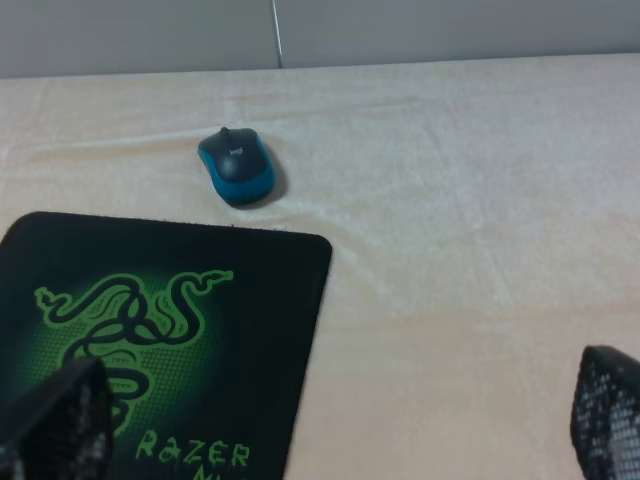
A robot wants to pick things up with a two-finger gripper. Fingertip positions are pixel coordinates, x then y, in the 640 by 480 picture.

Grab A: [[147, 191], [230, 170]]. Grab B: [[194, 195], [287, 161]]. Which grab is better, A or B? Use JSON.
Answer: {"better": "B", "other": "finger_hits_object"}

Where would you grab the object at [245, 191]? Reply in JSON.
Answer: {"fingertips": [[197, 183], [277, 157]]}

